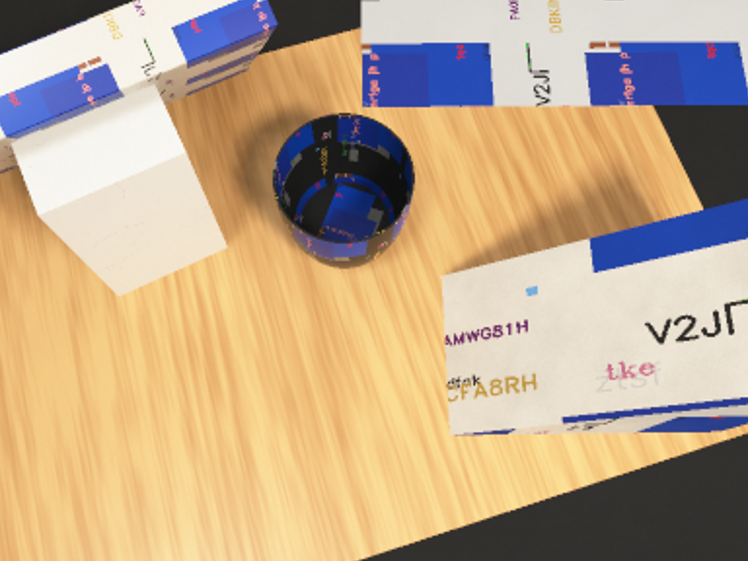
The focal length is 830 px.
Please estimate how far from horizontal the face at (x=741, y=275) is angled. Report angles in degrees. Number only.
42
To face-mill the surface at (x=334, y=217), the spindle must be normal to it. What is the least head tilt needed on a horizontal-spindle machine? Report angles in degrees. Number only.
90
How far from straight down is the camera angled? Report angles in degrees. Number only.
17
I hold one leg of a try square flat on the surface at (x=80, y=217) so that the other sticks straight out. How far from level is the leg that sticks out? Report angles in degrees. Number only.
0
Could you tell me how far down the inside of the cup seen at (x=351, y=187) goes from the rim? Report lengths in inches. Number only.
2.5
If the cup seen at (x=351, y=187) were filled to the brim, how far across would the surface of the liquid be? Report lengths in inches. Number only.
2.6
